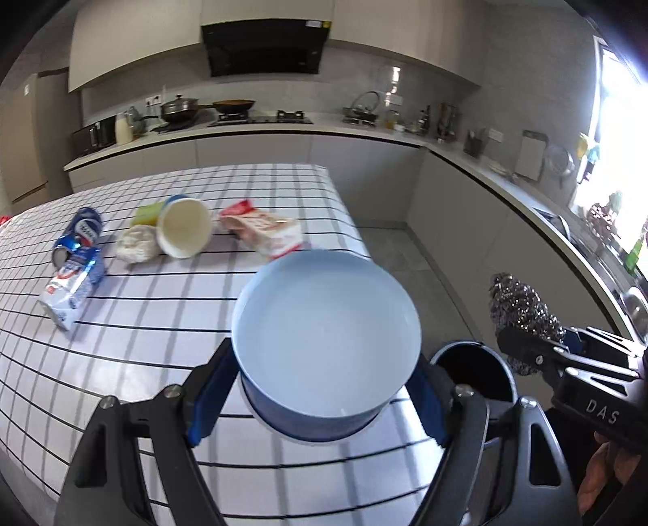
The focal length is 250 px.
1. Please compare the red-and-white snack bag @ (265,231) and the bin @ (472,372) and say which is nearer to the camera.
the red-and-white snack bag
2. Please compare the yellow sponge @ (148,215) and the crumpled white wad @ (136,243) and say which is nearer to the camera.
the crumpled white wad
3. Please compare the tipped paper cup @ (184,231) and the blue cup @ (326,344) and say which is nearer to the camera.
the blue cup
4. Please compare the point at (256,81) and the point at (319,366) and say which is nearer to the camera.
the point at (319,366)
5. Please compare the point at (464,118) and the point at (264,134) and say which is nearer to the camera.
the point at (264,134)
